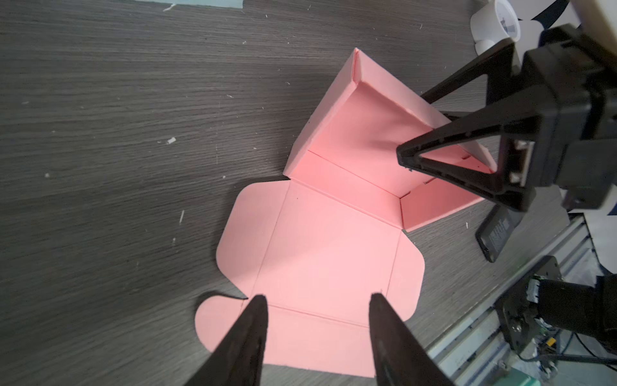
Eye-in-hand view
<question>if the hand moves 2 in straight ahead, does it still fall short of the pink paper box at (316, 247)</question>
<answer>Yes.</answer>
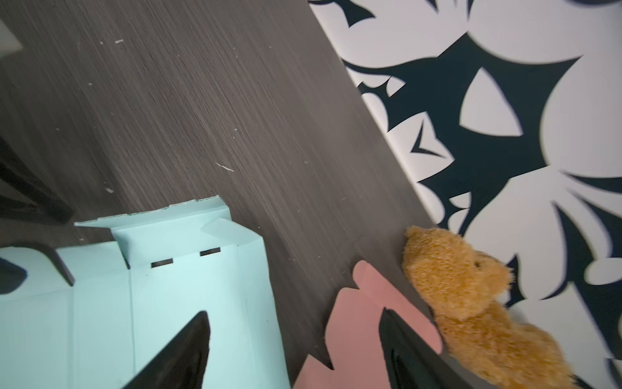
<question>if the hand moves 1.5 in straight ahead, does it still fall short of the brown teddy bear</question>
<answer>Yes.</answer>
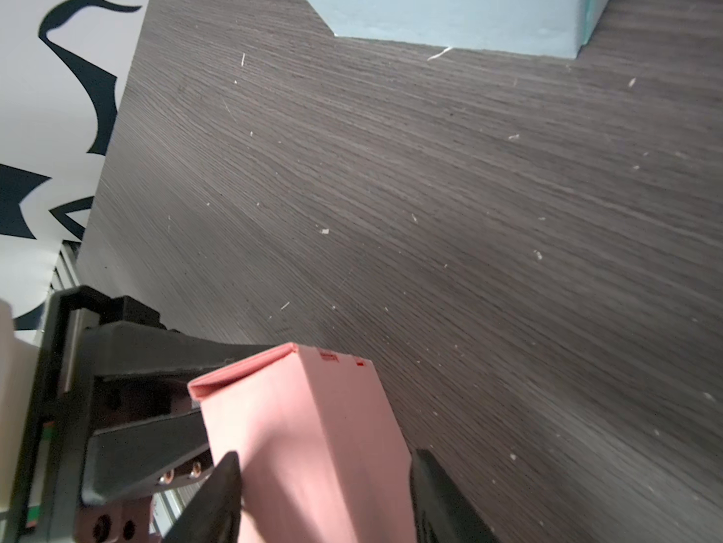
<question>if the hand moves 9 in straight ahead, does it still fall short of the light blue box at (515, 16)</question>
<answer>No.</answer>
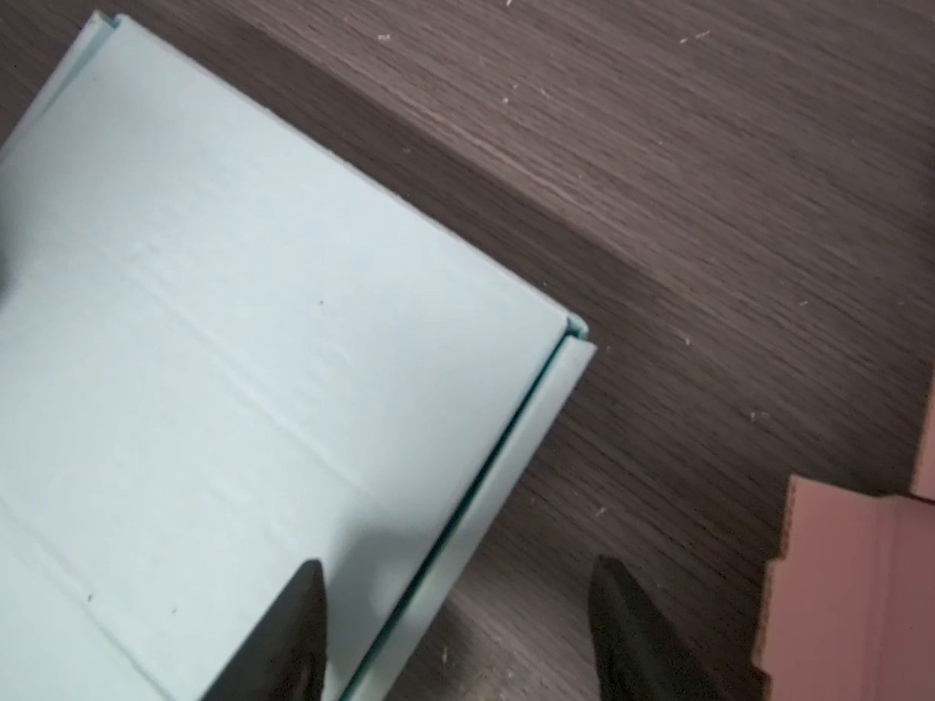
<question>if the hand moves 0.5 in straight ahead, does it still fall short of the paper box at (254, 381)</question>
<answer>Yes.</answer>
